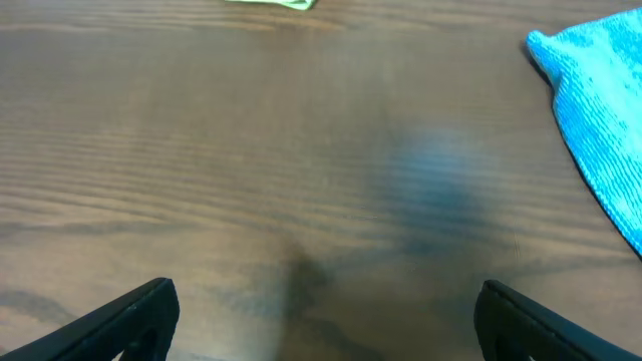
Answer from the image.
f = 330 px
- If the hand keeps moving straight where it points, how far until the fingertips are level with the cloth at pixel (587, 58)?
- The cloth at pixel (587, 58): 6.3 in.
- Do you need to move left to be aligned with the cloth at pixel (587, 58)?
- no
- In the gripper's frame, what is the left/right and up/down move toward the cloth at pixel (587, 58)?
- Shift 7.0 in right and 2.0 in up.
